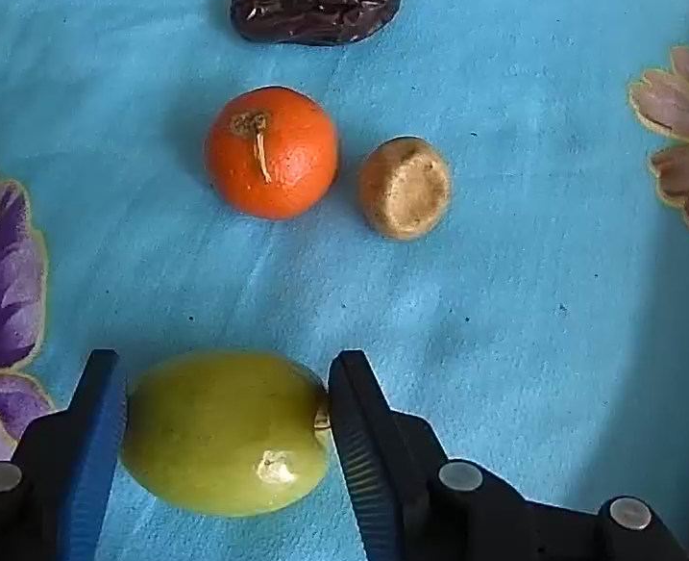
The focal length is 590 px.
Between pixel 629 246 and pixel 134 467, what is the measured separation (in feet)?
0.463

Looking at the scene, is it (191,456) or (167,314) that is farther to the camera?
(167,314)

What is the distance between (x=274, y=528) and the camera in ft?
0.446

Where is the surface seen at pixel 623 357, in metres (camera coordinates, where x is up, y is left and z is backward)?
(-0.022, -0.075, -0.144)

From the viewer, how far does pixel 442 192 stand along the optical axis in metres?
0.151

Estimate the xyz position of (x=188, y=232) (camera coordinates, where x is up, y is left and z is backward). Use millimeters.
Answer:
(14, 45, -165)

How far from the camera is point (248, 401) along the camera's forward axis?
117mm

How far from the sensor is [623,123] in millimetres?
168

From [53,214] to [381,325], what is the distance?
0.107 m

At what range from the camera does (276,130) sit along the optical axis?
0.145 metres

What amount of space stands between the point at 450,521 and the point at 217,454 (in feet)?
0.171

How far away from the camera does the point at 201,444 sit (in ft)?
0.373

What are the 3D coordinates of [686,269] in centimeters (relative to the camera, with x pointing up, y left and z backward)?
(0.0, -10.0, -15.1)

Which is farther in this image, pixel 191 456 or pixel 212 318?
pixel 212 318

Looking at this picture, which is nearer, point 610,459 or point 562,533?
point 562,533

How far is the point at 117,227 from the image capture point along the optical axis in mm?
166

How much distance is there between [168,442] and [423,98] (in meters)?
0.124

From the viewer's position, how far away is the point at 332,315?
0.154 metres

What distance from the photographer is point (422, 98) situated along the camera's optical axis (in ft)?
0.578

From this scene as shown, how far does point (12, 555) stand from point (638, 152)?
18.4 cm

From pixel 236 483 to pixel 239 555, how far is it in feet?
0.111

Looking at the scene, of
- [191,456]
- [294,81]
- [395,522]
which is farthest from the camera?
[294,81]

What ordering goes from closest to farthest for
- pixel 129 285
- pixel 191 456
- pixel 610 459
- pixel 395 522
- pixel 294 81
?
pixel 395 522, pixel 191 456, pixel 610 459, pixel 129 285, pixel 294 81
